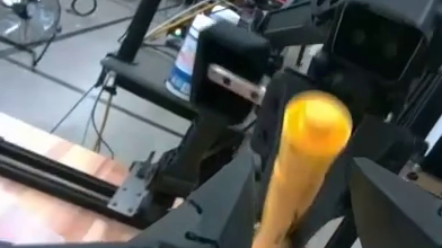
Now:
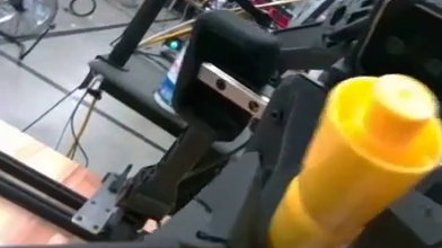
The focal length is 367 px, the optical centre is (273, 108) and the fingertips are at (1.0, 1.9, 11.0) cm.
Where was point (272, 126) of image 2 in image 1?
[269, 114]
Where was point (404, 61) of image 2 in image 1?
[366, 48]
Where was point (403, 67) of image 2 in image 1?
[366, 52]
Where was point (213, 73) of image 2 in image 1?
[219, 73]
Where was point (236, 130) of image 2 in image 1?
[243, 113]
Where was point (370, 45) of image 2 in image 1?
[337, 41]
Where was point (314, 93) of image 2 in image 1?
[298, 83]
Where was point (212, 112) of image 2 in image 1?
[222, 102]
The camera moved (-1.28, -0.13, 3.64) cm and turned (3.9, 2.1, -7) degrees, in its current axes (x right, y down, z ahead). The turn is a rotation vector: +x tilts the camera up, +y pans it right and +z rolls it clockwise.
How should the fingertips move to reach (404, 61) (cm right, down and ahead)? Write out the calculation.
Match in image 1: (366, 48)
Lens distortion: small
Without the rotation = (366, 48) rotated by (-3.9, -2.1, 7) degrees = (356, 84)
Parallax in x = 356 − 404 = -48 px
Pixels from centre = 356 − 273 = 83 px
Depth = (focal length × move right − pixels from centre × move ahead) ÷ parallax = (367 × (-1.28) − 83 × 3.64) ÷ (-48) = (-469.76 − 302.12) ÷ (-48) = -771.88 ÷ (-48) = 16.1 cm
Right of the camera = (x − centre x) × depth ÷ focal length = (404 − 273) × 16.1 ÷ 367 = 5.7 cm
Down from the camera = (y − centre y) × depth ÷ focal length = (61 − 108) × 16.1 ÷ 367 = -2.1 cm
From the fingertips = (right, down, depth) − fingertips = (5.7, -2.1, 16.1) − (1.0, 1.9, 11.0) = (4.7, -4.0, 5.1) cm
Between the fingers? no
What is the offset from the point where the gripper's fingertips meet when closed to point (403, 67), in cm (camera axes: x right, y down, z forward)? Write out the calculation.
Match in image 1: (366, 52)
Lens distortion: small
Without the rotation = (366, 52) rotated by (-3.9, -2.1, 7) degrees = (356, 88)
Parallax in x = 356 − 403 = -47 px
Pixels from centre = 356 − 273 = 83 px
Depth = (focal length × move right − pixels from centre × move ahead) ÷ parallax = (367 × (-1.28) − 83 × 3.64) ÷ (-47) = (-469.76 − 302.12) ÷ (-47) = -771.88 ÷ (-47) = 16.4 cm
Right of the camera = (x − centre x) × depth ÷ focal length = (403 − 273) × 16.4 ÷ 367 = 5.8 cm
Down from the camera = (y − centre y) × depth ÷ focal length = (67 − 108) × 16.4 ÷ 367 = -1.8 cm
From the fingertips = (right, down, depth) − fingertips = (5.8, -1.8, 16.4) − (1.0, 1.9, 11.0) = (4.8, -3.7, 5.4) cm
Between the fingers? no
